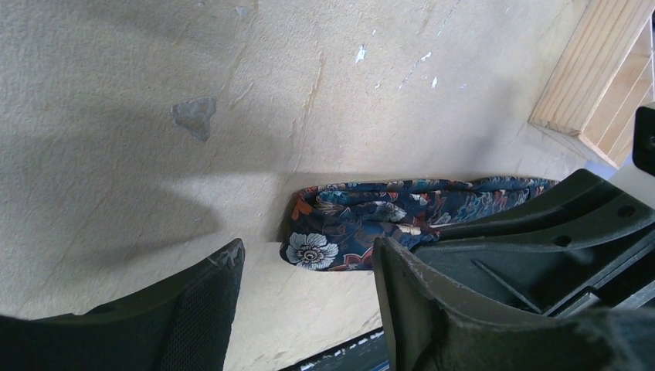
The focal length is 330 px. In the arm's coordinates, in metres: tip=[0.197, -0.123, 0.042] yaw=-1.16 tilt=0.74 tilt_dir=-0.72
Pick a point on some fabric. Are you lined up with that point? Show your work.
Fabric: at (347, 214)
Where the gripper would land if lowered straight down: (273, 209)
Error right in the picture ≈ 0.031 m
Error up in the picture ≈ -0.006 m
Picture right, in the arm's axes = (cos(yaw), sin(yaw)) = (cos(-1.16), sin(-1.16)) = (0.399, -0.917)
Picture up, in the arm's axes = (-sin(yaw), cos(yaw)) = (0.917, 0.399)
Move = error right · picture right + error up · picture up = 0.031 · (0.399, -0.917) + (-0.006) · (0.917, 0.399) = (0.007, -0.031) m
New position = tip + move = (0.197, -0.123) + (0.007, -0.031) = (0.204, -0.154) m
Distance to move = √(0.007² + (-0.031)²) = 0.032 m
Lined up (within 0.02 m)? 0.032 ≥ 0.02, so no
